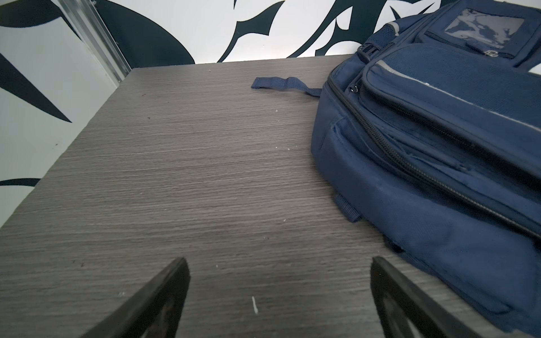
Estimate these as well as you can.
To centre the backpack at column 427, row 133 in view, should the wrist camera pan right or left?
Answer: Right.
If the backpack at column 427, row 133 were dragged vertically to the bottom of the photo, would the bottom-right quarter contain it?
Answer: Yes.
